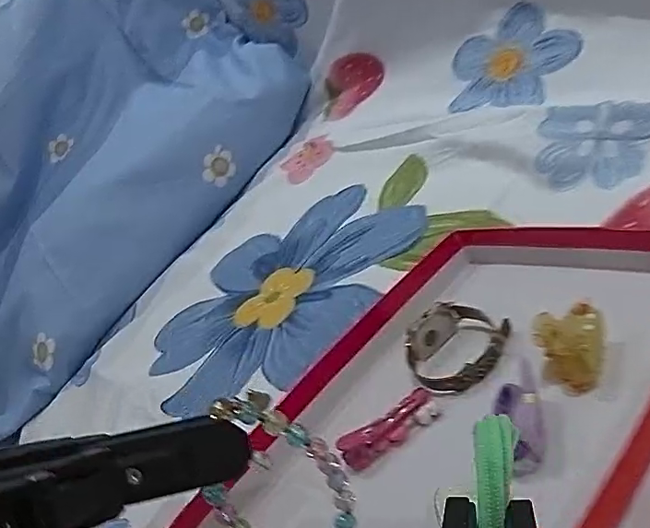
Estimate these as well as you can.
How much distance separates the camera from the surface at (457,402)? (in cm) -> 28.9 centimetres
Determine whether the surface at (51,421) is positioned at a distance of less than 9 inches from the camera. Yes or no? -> No
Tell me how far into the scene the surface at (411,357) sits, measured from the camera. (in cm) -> 33.0 centimetres
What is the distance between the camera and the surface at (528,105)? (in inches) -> 19.1 inches
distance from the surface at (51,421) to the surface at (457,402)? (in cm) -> 48.6 centimetres
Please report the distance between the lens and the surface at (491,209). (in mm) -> 432 millimetres
